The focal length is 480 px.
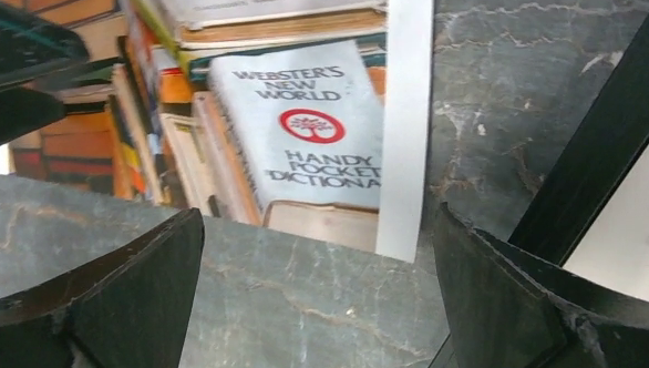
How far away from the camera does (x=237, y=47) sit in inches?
7.77

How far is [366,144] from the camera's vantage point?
17.6 centimetres

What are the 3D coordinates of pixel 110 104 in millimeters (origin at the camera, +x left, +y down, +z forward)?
(112, -41, 247)

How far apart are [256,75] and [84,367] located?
140 mm

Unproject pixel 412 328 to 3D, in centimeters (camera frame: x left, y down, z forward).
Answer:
(-3.3, 5.4, 18.2)

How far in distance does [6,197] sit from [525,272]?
1.136ft

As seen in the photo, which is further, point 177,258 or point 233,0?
point 233,0

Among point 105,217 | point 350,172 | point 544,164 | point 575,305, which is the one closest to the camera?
point 575,305

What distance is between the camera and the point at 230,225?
220 mm

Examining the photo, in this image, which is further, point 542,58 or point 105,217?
point 105,217

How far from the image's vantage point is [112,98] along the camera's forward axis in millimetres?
245

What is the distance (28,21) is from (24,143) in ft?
0.473

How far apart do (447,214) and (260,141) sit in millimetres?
94

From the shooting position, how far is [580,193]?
14.3 cm

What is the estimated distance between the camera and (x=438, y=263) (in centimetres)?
14.5

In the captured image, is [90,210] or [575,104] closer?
[575,104]

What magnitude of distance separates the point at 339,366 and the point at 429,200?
85 millimetres

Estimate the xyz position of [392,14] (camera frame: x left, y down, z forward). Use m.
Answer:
(-0.023, -0.058, 0.162)

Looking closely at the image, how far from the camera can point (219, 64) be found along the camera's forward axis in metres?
0.204

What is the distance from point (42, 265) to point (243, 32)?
0.228 m

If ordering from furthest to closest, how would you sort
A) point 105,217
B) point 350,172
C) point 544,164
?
point 105,217 > point 350,172 > point 544,164

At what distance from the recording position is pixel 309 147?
189mm

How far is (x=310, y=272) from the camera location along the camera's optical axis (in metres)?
0.202
